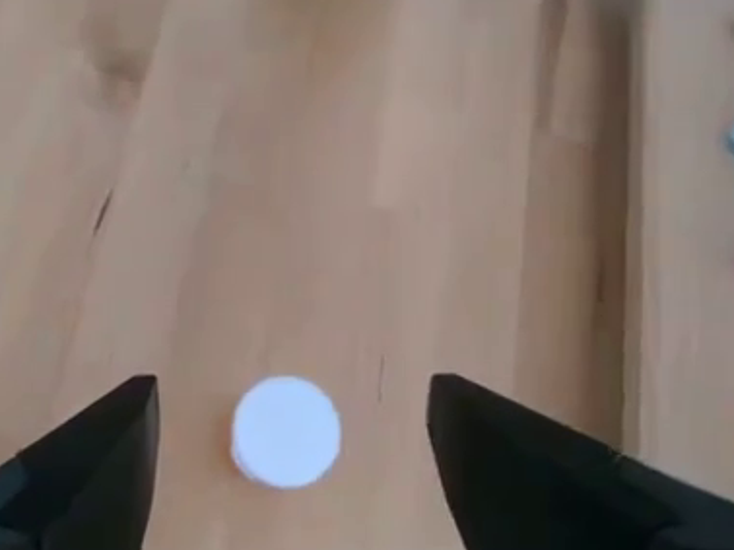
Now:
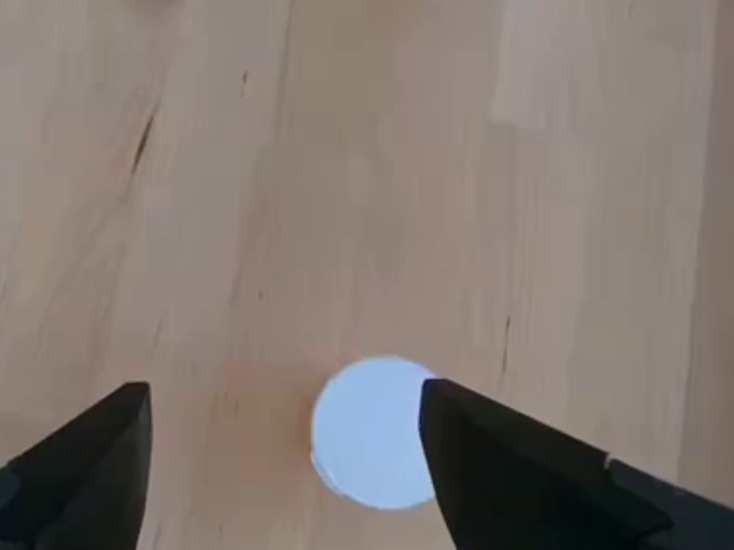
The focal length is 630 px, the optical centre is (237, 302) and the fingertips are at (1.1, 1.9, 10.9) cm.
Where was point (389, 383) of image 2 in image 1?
[299, 398]
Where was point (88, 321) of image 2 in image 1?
[52, 351]
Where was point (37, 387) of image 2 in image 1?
[6, 405]
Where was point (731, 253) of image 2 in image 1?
[540, 314]
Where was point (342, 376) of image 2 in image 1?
[255, 393]
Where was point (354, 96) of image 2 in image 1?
[269, 183]
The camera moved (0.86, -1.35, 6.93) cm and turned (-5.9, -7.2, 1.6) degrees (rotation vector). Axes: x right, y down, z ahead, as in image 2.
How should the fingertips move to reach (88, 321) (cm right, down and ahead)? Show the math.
Match in image 1: (52, 351)
Lens distortion: small
Corrected for the turn = (52, 351) rotated by (5.9, 7.2, -1.6) degrees = (136, 289)
Disparity in x = 136 - 88 = 48 px
Pixels from centre = 136 - 237 = -101 px
Depth = (focal length · move right - pixels from centre · move ahead) / disparity = (630 · 0.86 - (-101) · 6.93) / 48 = (541.8 - (-699.93)) / 48 = 1241.73 / 48 = 25.9 cm
Right of the camera = (x - centre x) · depth / focal length = (88 - 237) · 25.9 / 630 = -6.1 cm
Down from the camera = (y - centre y) · depth / focal length = (321 - 302) · 25.9 / 630 = 0.8 cm
Offset = (right, down, depth) - fingertips = (-6.1, 0.8, 25.9) - (1.1, 1.9, 10.9) = (-7.2, -1.1, 15.0) cm
Between the fingers? no
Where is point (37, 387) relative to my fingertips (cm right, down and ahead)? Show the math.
Match in image 1: (6, 405)
Lens distortion: small
Corrected for the turn = (6, 405) rotated by (5.9, 7.2, -1.6) degrees = (96, 342)
Disparity in x = 96 - 37 = 59 px
Pixels from centre = 96 - 237 = -141 px
Depth = (focal length · move right - pixels from centre · move ahead) / disparity = (630 · 0.86 - (-141) · 6.93) / 59 = (541.8 - (-977.13)) / 59 = 1518.93 / 59 = 25.7 cm
Right of the camera = (x - centre x) · depth / focal length = (37 - 237) · 25.7 / 630 = -8.2 cm
Down from the camera = (y - centre y) · depth / focal length = (387 - 302) · 25.7 / 630 = 3.5 cm
Offset = (right, down, depth) - fingertips = (-8.2, 3.5, 25.7) - (1.1, 1.9, 10.9) = (-9.3, 1.6, 14.8) cm
Between the fingers? no
